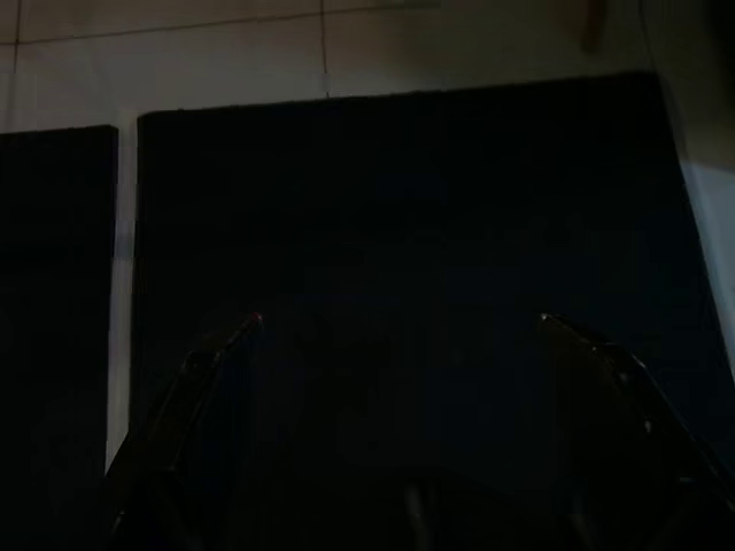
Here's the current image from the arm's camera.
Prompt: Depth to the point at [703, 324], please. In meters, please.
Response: It's 0.64 m away.

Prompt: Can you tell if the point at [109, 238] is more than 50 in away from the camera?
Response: no

